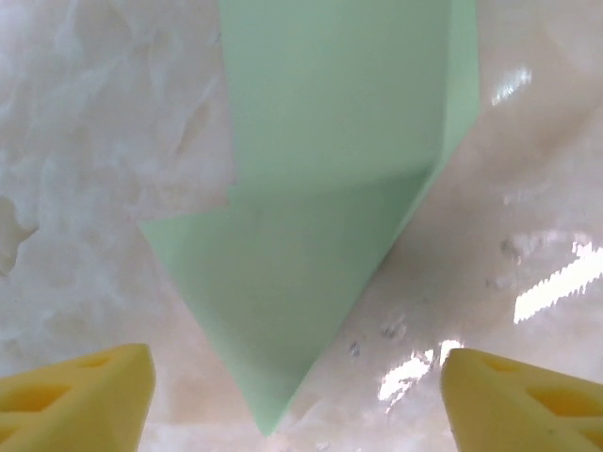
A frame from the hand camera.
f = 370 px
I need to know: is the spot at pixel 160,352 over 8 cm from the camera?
Yes
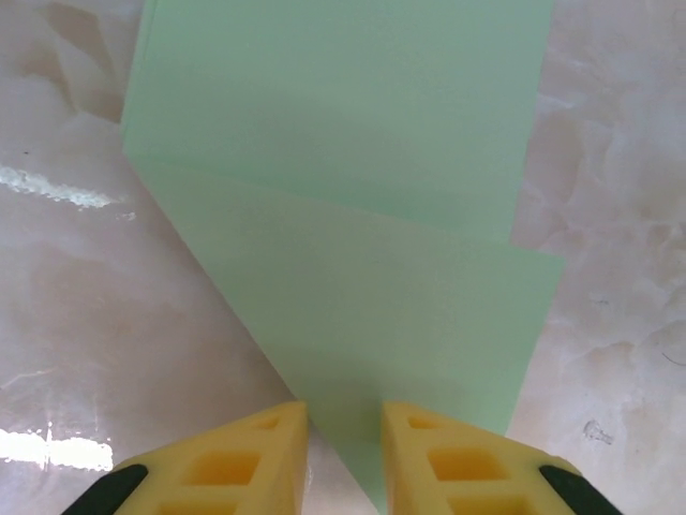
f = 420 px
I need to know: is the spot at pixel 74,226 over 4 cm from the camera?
Yes
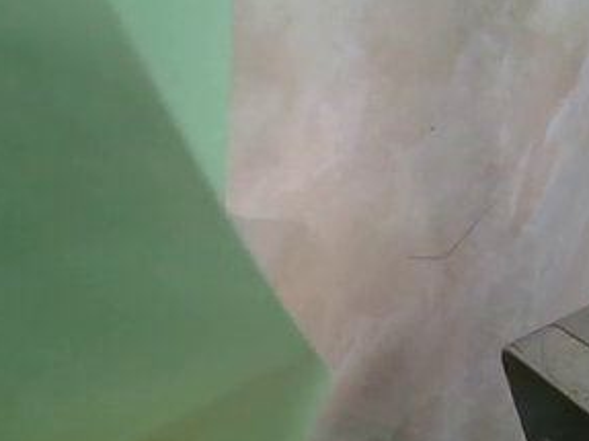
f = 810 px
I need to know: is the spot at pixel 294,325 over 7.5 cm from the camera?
Yes
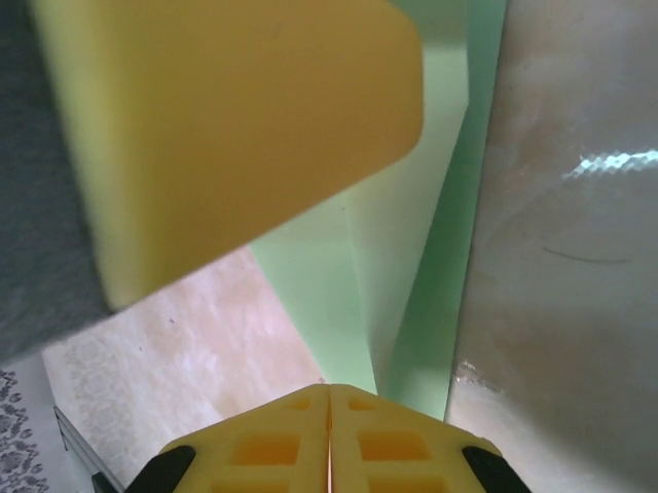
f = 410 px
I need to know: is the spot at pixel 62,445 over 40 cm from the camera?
Yes
